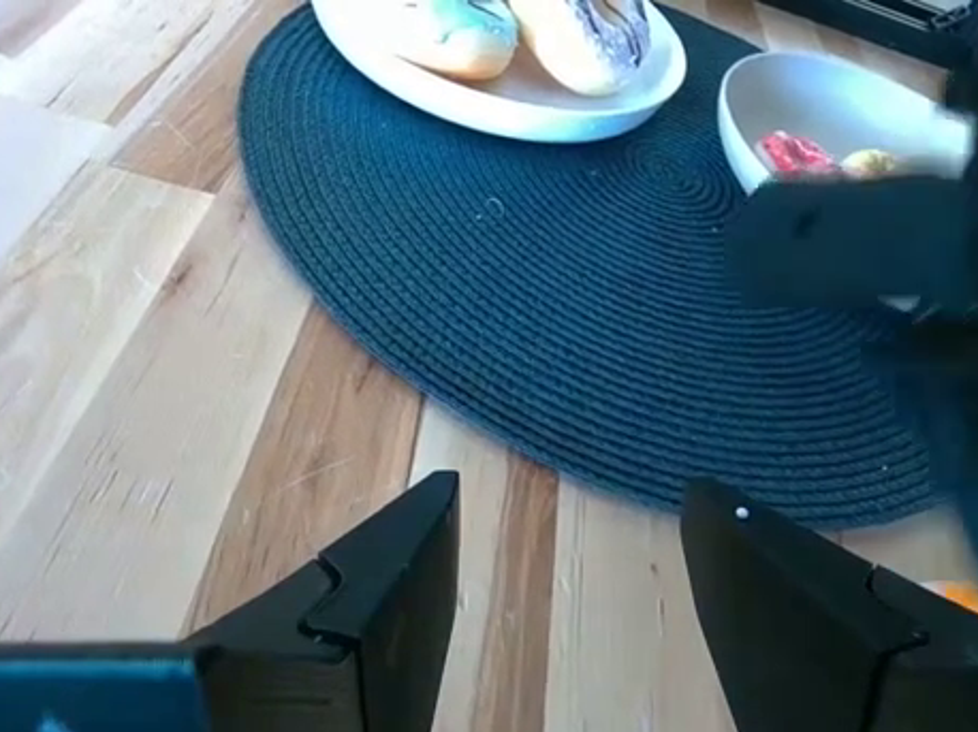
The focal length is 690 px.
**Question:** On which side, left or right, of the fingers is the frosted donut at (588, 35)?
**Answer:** right

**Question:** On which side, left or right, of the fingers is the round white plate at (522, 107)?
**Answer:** left

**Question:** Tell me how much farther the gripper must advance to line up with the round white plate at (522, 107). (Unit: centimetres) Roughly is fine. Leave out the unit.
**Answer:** 22

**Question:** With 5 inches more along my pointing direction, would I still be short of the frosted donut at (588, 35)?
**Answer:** Yes.

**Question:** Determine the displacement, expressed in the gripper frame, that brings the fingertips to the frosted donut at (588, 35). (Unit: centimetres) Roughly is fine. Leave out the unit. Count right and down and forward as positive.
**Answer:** [2, -10, 27]

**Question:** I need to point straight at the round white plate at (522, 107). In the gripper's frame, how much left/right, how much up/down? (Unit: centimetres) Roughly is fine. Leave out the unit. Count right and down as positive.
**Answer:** [-1, -7]

